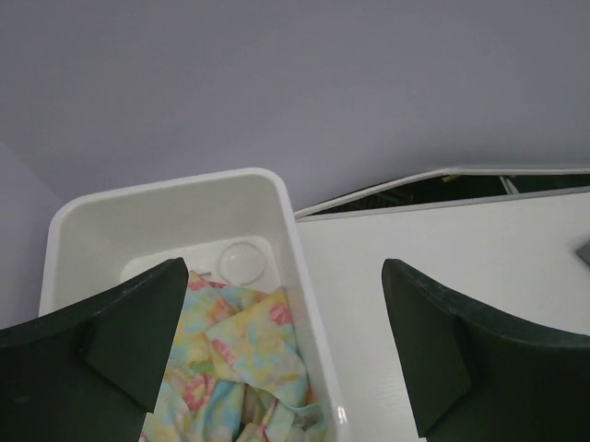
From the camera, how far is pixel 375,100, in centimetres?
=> 47.1 cm.
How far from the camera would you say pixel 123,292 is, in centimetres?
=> 10.3 cm.
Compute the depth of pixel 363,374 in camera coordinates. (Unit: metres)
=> 0.504 m.
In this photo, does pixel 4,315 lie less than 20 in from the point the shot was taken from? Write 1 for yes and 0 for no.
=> 1
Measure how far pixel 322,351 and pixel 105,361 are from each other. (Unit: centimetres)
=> 29.2 cm.
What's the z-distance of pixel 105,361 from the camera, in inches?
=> 3.4 in.
